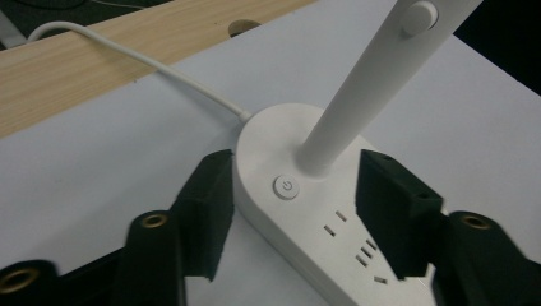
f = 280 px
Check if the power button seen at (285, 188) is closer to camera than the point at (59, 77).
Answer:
Yes
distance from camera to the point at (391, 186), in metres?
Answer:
Looks like 0.080 metres.
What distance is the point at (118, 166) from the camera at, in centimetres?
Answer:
I'd estimate 18.1 centimetres.
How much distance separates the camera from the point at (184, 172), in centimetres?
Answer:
Looks like 19.0 centimetres.
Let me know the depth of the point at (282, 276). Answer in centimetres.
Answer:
Maybe 17.2 centimetres.
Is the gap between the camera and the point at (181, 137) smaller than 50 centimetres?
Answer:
Yes
